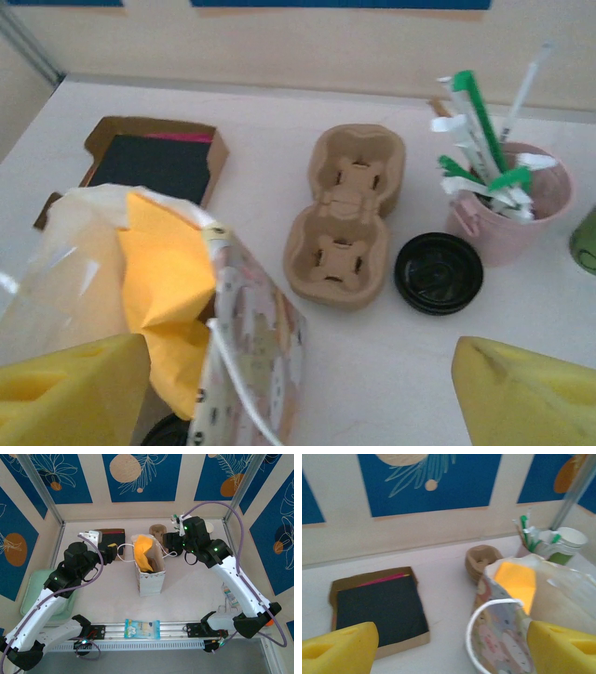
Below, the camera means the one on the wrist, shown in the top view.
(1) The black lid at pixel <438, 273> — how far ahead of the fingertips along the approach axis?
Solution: The black lid at pixel <438, 273>: 27.2 cm.
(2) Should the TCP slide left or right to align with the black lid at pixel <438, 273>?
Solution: Hmm, right.
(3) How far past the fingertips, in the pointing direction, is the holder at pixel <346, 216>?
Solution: About 29.2 cm.
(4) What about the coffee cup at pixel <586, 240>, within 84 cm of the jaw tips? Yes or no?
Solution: yes
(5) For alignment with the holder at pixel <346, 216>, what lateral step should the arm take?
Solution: Looks like 5.1 cm right.
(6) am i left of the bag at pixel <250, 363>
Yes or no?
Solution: no
